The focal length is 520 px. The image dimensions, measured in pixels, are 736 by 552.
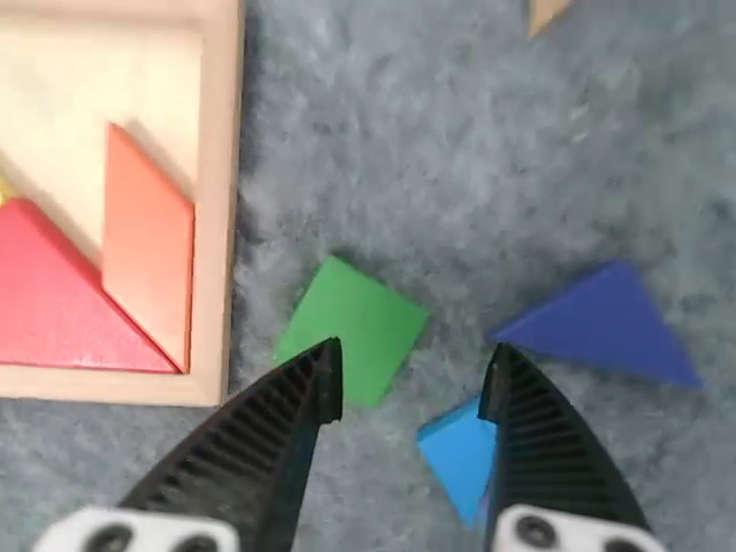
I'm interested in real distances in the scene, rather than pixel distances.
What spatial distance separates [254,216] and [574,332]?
103 mm

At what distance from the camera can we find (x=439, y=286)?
0.164m

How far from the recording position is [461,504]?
6.44 inches

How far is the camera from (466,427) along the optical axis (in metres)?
0.161

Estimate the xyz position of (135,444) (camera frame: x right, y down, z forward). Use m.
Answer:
(-0.072, 0.056, 0.167)

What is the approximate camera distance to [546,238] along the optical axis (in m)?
0.164

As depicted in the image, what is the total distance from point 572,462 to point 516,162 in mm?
98

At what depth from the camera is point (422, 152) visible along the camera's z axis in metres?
0.159

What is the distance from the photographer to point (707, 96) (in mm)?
159

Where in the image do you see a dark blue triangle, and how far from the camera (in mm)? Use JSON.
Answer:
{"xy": [598, 323], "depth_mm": 157}

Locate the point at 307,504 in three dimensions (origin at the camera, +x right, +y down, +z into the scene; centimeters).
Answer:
(-1.8, 7.6, 17.1)

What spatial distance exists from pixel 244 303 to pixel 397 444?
67 mm

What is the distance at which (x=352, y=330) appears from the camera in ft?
0.511

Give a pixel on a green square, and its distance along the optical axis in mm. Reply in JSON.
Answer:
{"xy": [351, 328], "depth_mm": 156}

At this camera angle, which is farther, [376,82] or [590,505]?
[376,82]

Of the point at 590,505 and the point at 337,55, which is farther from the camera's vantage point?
the point at 337,55

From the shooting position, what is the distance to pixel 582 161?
16.1cm

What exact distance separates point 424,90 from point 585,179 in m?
0.057

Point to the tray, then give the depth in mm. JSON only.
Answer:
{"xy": [220, 220], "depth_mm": 150}
